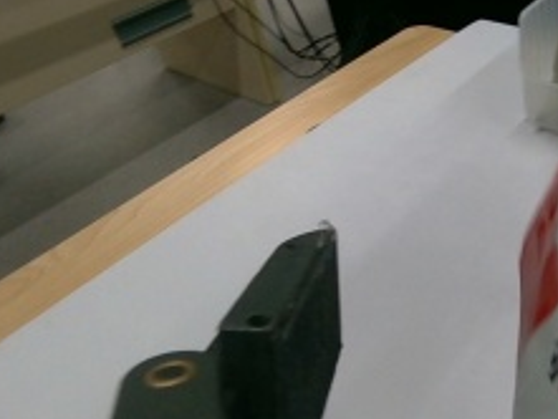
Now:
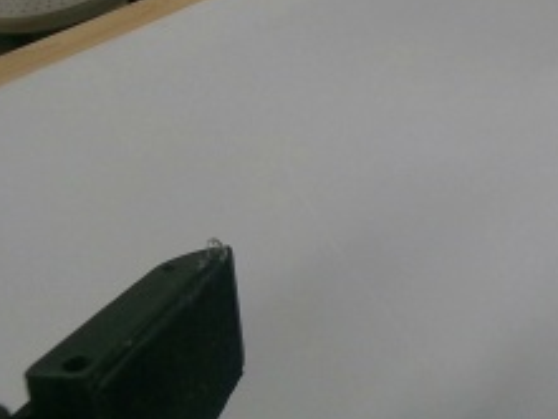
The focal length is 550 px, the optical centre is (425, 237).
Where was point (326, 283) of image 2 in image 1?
out of view
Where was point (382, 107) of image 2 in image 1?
hidden
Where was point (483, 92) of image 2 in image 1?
[362, 366]
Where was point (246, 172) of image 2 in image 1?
out of view
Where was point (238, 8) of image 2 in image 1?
[121, 290]
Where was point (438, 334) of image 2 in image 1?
out of view
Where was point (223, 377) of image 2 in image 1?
on the gripper
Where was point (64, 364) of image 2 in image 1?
on the gripper
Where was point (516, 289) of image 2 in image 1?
out of view
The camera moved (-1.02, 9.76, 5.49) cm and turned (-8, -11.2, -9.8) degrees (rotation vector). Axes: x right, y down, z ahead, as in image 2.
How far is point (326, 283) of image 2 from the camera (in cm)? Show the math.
Match in image 1: out of view, so can't triangulate
Depth ≈ 20.1 cm
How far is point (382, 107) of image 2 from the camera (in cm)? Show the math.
Match in image 1: hidden, so can't triangulate
Depth ≈ 26.5 cm
